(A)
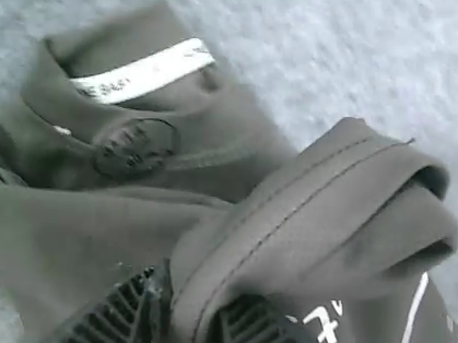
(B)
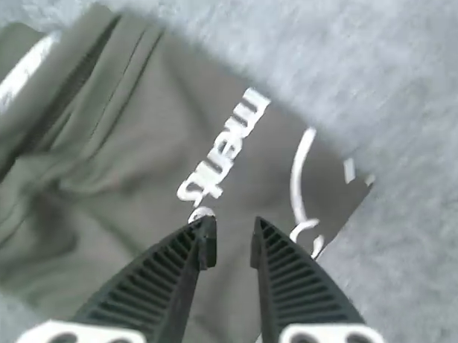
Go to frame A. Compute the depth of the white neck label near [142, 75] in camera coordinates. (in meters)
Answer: 0.171
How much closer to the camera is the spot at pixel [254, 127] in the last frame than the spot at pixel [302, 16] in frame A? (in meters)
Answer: 0.034
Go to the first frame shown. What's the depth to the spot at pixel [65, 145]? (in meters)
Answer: 0.169
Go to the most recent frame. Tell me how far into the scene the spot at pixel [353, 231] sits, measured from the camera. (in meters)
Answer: 0.180
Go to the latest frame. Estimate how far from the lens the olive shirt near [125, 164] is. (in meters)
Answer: 0.177
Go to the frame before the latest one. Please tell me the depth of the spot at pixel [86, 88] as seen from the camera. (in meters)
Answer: 0.168
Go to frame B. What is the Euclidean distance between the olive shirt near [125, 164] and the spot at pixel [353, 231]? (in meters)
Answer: 0.126
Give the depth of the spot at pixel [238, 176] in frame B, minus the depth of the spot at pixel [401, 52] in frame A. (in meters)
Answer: -0.036
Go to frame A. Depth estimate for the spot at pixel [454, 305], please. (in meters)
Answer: 0.215
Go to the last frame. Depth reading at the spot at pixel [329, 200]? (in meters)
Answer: 0.178
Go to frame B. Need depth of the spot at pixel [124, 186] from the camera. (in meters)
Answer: 0.179
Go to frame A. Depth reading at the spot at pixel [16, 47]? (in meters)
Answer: 0.190
